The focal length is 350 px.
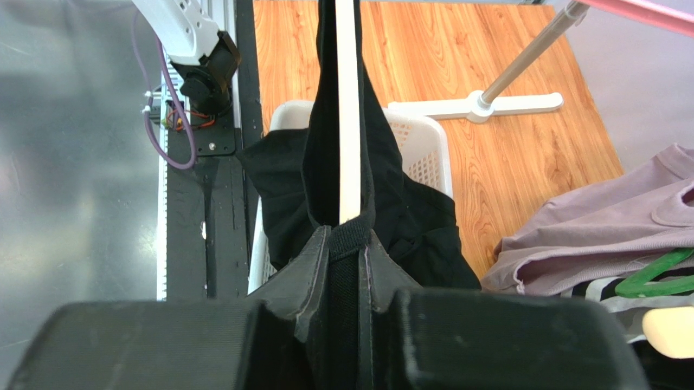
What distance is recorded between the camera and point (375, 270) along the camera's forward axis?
98mm

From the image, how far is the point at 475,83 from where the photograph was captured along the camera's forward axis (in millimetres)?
717

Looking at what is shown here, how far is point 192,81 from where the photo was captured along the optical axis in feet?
1.559

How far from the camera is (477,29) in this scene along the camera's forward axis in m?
0.770

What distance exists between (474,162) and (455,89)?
0.535ft

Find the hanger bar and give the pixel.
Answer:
(349, 122)

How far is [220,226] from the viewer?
538 millimetres

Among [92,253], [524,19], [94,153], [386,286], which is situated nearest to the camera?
[386,286]

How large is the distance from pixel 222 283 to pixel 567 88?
795 millimetres

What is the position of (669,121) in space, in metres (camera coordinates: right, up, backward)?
(0.583, 0.130, -0.617)

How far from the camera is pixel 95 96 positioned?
0.576 meters

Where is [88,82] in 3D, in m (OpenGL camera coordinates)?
(-0.429, 0.188, -0.583)

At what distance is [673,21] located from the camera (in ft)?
1.071

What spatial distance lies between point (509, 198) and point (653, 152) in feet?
0.941

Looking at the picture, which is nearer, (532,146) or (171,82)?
(171,82)

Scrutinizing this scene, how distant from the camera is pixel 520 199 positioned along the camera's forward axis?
2.102 ft

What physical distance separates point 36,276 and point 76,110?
0.265 metres

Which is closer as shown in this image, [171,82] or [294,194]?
[294,194]
